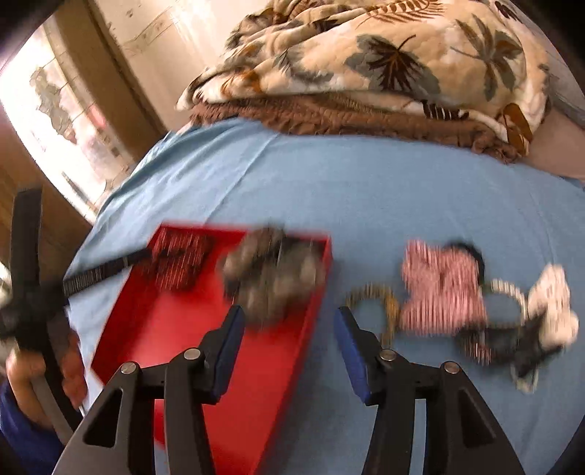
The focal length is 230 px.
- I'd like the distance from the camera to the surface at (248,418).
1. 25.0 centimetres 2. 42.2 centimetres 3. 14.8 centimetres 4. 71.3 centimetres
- 3
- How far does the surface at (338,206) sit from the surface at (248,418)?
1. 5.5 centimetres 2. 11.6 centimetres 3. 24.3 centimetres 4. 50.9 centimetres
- 3
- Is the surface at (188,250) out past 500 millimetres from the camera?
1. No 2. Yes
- 1
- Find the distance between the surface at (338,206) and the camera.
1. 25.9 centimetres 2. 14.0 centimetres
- 1
